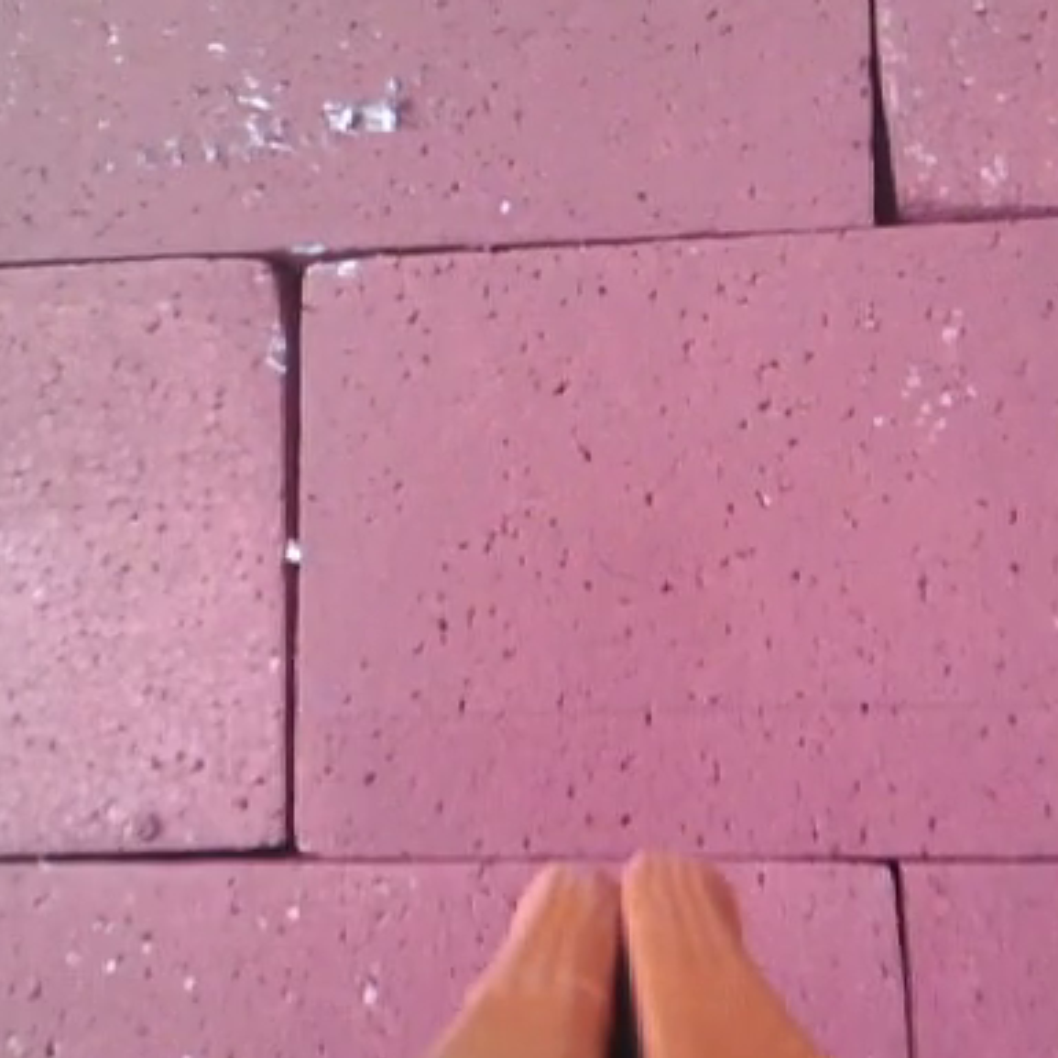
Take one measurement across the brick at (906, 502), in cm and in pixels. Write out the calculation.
Physical span ≈ 11.6 cm
Opposite edges: (906, 232), (906, 850)
Span in the image = 850 - 232 = 618 px
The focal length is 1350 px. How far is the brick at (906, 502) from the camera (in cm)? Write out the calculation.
Distance from the camera = focal length · physical span / span in the image = 1350 · 11.6 / 618 = 25.3 cm
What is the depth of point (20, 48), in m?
0.284
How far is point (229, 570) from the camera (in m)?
0.267
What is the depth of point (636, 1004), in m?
0.094
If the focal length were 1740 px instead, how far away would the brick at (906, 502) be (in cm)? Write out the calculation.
Distance from the camera = focal length · physical span / span in the image = 1740 · 11.6 / 618 = 32.7 cm
